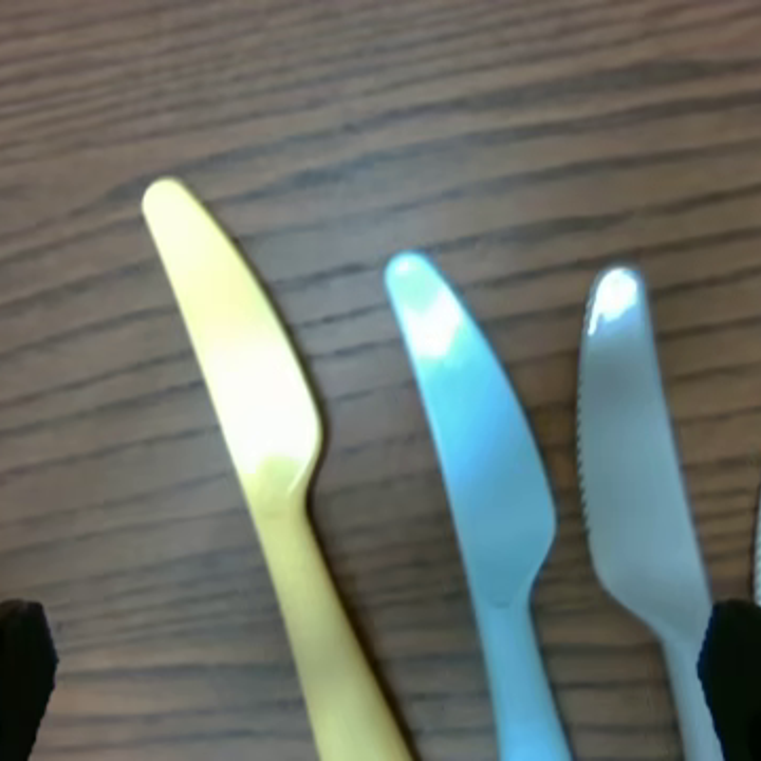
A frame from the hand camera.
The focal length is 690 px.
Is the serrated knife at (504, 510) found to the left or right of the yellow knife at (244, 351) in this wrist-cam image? Right
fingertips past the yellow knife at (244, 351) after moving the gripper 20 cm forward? Yes
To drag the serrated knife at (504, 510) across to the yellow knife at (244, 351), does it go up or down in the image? Up
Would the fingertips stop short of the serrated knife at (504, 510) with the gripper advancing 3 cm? Yes
